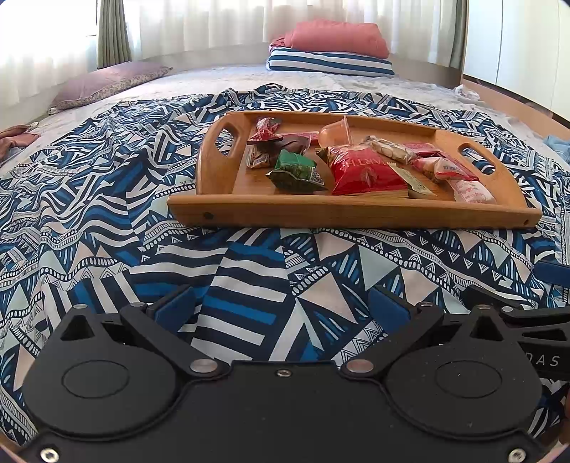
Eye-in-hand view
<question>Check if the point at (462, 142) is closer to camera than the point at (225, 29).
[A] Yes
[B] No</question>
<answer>[A] Yes</answer>
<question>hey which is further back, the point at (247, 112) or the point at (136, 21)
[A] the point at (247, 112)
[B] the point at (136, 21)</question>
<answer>[B] the point at (136, 21)</answer>
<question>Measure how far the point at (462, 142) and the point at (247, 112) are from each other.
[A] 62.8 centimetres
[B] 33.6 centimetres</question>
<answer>[B] 33.6 centimetres</answer>
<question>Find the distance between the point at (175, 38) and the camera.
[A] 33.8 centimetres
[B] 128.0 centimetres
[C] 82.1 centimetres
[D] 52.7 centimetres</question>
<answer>[B] 128.0 centimetres</answer>
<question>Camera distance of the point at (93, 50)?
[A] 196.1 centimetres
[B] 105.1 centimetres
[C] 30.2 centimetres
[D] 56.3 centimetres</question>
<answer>[B] 105.1 centimetres</answer>
